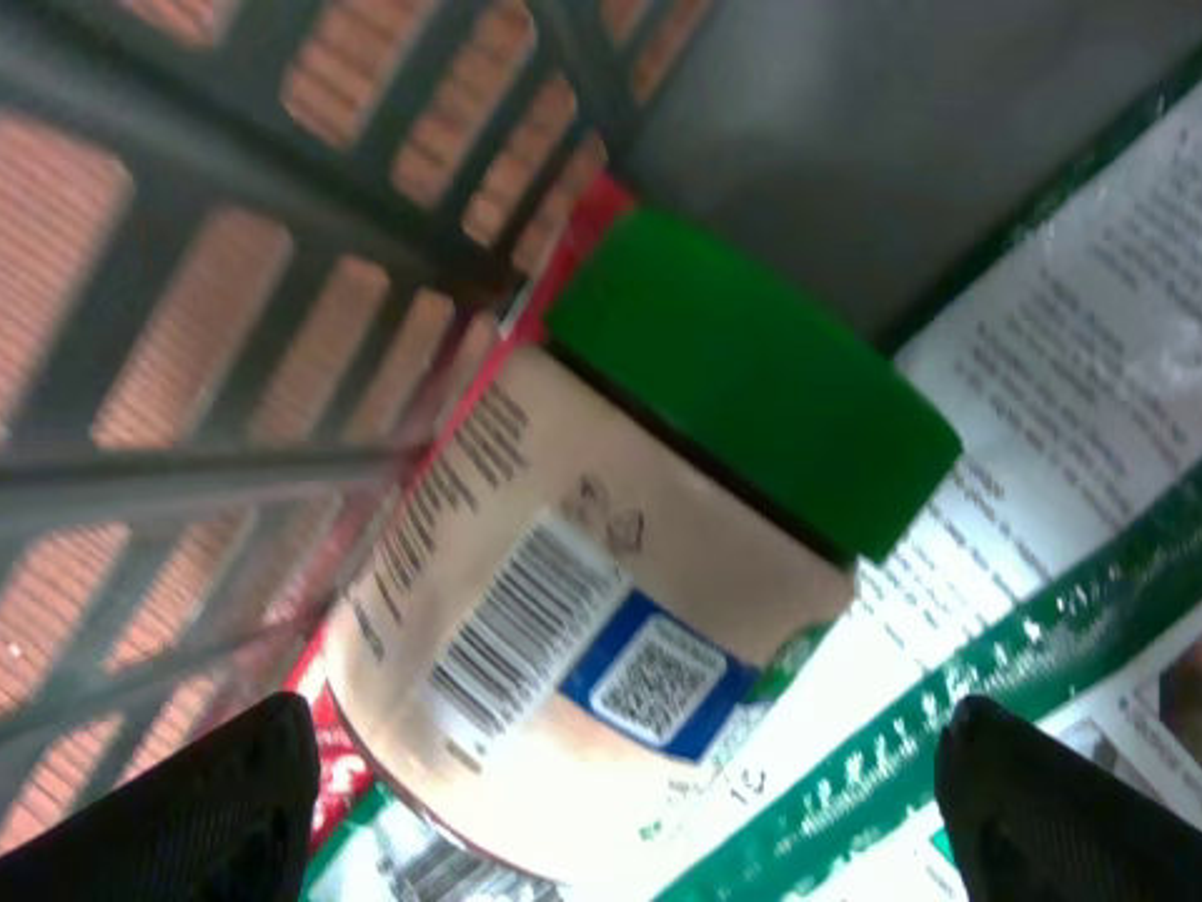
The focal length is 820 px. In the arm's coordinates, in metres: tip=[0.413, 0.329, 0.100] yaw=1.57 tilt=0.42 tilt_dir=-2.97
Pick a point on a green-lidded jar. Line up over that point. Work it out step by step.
Green-lidded jar: pixel (639, 502)
Spot straight below the gripper: (616, 719)
Gap right in the image ~ 0.003 m
Gap up in the image ~ 0.027 m
Image right, in the arm's axes = (cos(yaw), sin(yaw)) = (cos(1.57), sin(1.57)) = (0.001, 1.000)
Image up, in the arm's axes = (-sin(yaw), cos(yaw)) = (-1.000, 0.001)
Move = gap right * image right + gap up * image up = 0.003 * (0.001, 1.000) + 0.027 * (-1.000, 0.001) = (-0.027, 0.003) m
Target = tip + move = (0.413, 0.329) + (-0.027, 0.003) = (0.386, 0.332) m
Distance to move = sqrt((-0.027)**2 + 0.003**2) = 0.027 m
Already lined up (within 0.02 m)? 0.027 >= 0.02, so no
